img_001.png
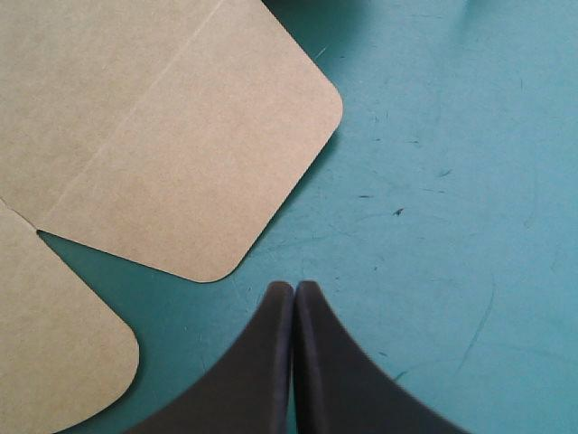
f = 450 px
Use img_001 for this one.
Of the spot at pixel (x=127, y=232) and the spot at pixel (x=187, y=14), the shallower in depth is the spot at pixel (x=127, y=232).
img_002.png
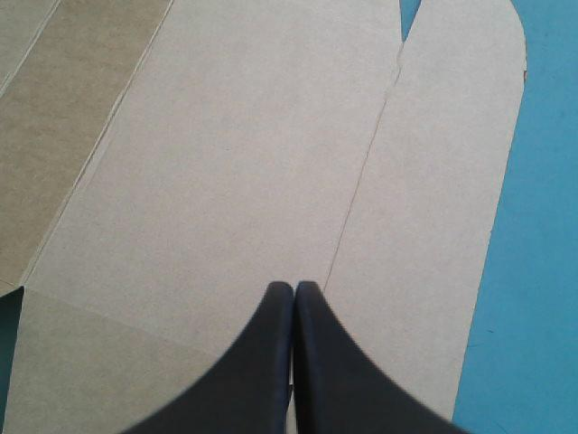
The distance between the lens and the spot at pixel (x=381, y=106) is 34.3 centimetres.
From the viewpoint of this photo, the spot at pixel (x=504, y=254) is 31.1 centimetres away.
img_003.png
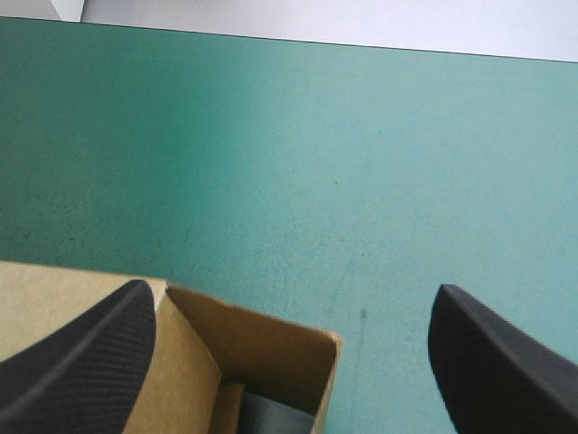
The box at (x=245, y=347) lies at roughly 31.2 centimetres from the camera.
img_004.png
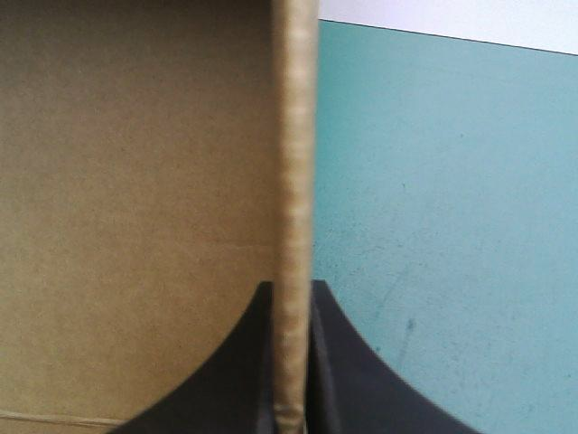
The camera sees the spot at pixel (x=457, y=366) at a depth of 39.7 centimetres.
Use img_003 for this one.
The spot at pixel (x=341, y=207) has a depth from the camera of 48.4 centimetres.
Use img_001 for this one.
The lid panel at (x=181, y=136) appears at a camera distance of 23.8 centimetres.
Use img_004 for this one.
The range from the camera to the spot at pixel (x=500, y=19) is 54.8 centimetres.
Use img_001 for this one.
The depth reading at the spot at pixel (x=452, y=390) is 19.3 centimetres.
